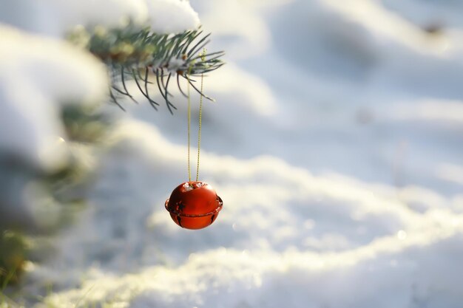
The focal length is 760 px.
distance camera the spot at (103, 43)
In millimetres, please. 477mm
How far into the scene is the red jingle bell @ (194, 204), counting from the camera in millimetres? 526mm
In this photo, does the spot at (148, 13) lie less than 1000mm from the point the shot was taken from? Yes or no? yes
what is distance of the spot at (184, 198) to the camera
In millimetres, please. 527mm
